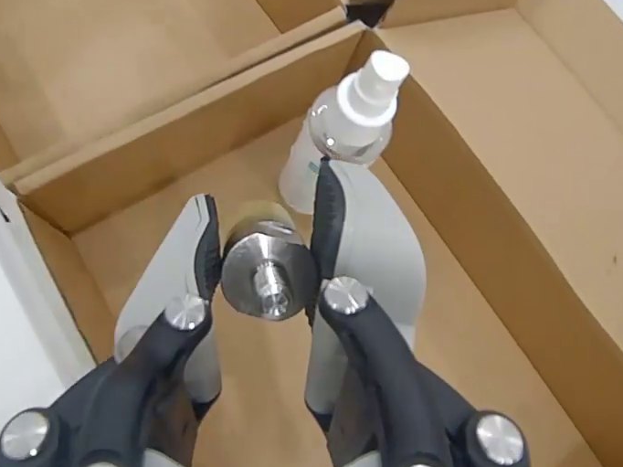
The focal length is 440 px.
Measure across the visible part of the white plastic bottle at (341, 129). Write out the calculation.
True size: about 3.8 cm
Edges: (311, 109), (379, 155)
Size in the image = sqrt((379 - 311)^2 + (155 - 109)^2) = 82 px
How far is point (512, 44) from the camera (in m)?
0.34
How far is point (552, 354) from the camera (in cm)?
25.4
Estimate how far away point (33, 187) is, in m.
0.20
